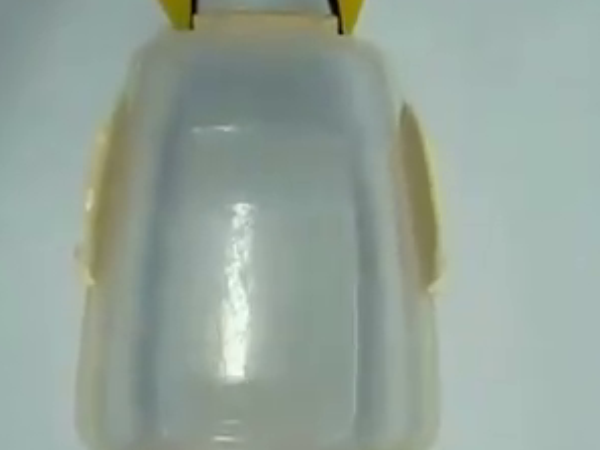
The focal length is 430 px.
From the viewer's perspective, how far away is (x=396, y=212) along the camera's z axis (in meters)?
0.217

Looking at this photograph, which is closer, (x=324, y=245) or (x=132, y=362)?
(x=132, y=362)

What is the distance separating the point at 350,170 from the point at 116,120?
0.446 feet

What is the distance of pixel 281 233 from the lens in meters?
0.199

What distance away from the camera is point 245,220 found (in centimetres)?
19.9

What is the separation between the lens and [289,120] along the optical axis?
23.1 centimetres

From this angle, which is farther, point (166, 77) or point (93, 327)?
point (166, 77)

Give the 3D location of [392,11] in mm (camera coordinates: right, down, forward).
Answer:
(77, -172, 303)

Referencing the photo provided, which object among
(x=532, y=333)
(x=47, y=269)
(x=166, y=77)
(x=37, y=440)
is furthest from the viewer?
(x=166, y=77)

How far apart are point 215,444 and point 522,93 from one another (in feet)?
1.036

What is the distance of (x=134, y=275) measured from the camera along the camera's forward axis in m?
0.184

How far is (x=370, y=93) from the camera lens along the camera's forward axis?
0.831ft

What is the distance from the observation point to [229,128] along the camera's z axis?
22.5cm

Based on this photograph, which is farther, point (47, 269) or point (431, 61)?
point (431, 61)

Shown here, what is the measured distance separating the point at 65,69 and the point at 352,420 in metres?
0.273

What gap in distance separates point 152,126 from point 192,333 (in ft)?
0.383

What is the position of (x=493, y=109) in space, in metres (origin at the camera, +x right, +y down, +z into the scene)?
(0.138, -0.085, 0.272)

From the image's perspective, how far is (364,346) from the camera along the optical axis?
0.612 ft

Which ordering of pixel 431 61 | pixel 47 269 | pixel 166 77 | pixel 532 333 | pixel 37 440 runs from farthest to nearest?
pixel 431 61, pixel 166 77, pixel 532 333, pixel 47 269, pixel 37 440

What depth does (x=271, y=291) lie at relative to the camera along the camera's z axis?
185 mm

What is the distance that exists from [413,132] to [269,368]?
16.1 cm

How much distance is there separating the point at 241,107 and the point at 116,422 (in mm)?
176

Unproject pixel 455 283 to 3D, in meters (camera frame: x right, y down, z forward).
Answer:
(0.083, 0.029, 0.212)
